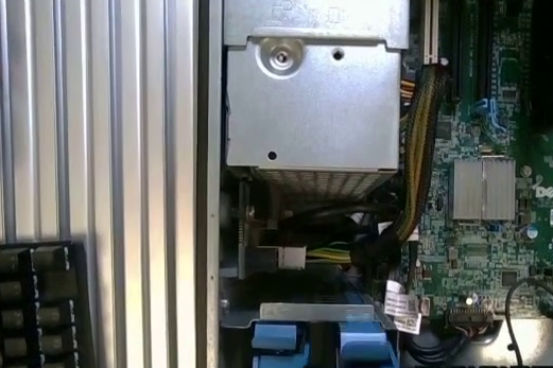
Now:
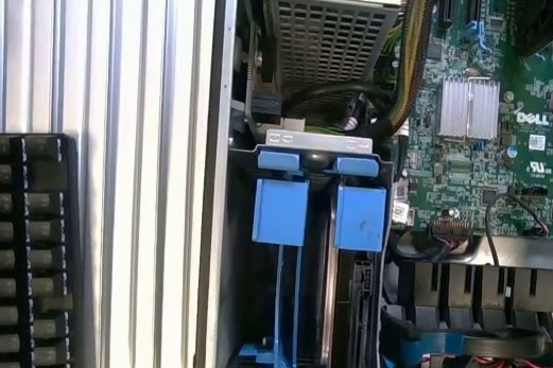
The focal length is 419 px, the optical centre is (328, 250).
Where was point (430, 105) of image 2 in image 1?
[441, 187]
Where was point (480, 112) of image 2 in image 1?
[495, 192]
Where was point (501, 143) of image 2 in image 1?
[520, 221]
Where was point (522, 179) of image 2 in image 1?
[544, 257]
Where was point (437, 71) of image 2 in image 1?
[448, 150]
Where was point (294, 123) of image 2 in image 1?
[294, 252]
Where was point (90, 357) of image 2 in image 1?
out of view
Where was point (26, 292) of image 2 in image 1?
out of view
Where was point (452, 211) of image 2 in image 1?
[470, 298]
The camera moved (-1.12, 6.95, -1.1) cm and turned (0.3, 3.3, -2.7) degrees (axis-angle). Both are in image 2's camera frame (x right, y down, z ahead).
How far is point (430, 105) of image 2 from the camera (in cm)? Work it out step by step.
Same point in image 1: (441, 187)
Lens distortion: small
With the camera's turn undone = (441, 187) rotated by (-0.3, -3.3, 2.7) degrees = (418, 195)
Parallax in y = 195 − 105 = 90 px
Pixels from centre = 195 − 250 = -55 px
Depth = (focal length × move down − pixels from centre × move ahead) ÷ parallax = (419 × 6.95 − (-55) × (-1.1)) ÷ 90 = (2912.05 − 60.5) ÷ 90 = 2851.55 ÷ 90 = 31.7 cm
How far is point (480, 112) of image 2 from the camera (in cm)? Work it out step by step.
Same point in image 1: (495, 192)
Lens distortion: small
With the camera's turn undone = (495, 192) rotated by (-0.3, -3.3, 2.7) degrees = (470, 203)
Parallax in y = 203 − 112 = 91 px
Pixels from centre = 203 − 250 = -47 px
Depth = (focal length × move down − pixels from centre × move ahead) ÷ parallax = (419 × 6.95 − (-47) × (-1.1)) ÷ 91 = (2912.05 − 51.7) ÷ 91 = 2860.35 ÷ 91 = 31.4 cm
